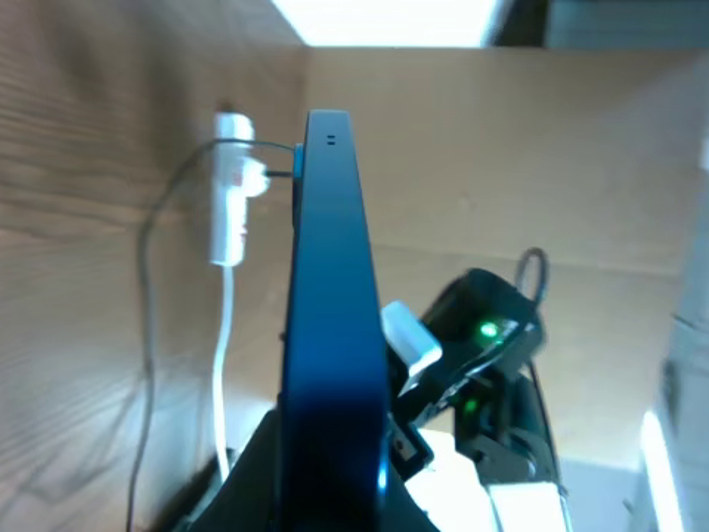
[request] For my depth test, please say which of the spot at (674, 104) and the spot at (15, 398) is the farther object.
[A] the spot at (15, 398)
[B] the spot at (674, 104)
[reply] [B] the spot at (674, 104)
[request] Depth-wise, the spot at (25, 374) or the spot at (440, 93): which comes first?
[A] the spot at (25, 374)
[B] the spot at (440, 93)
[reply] [A] the spot at (25, 374)
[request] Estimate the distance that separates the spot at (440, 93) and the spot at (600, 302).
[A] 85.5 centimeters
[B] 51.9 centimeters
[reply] [B] 51.9 centimeters
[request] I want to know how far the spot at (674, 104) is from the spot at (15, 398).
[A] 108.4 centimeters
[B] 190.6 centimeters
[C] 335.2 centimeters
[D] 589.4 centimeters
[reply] [A] 108.4 centimeters
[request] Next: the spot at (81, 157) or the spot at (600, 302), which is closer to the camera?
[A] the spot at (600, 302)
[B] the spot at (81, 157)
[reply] [B] the spot at (81, 157)
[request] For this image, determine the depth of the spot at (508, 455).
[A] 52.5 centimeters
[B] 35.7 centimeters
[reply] [B] 35.7 centimeters
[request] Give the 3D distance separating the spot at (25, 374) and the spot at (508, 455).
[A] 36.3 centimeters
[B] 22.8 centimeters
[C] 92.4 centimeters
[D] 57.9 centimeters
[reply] [A] 36.3 centimeters
